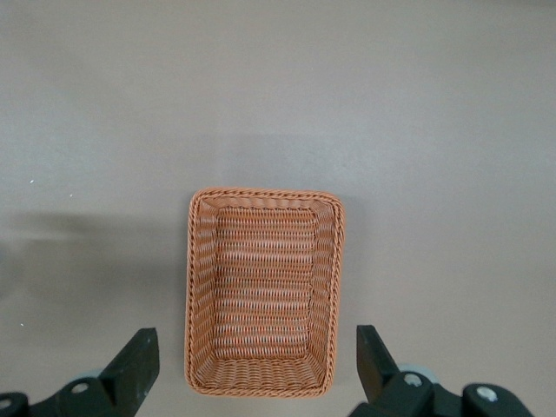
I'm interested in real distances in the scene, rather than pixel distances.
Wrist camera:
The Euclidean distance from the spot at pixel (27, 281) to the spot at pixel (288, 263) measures 46.3 centimetres.
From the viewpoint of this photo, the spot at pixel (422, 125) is 58.2 centimetres away.
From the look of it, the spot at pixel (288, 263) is 59.3 centimetres from the camera.
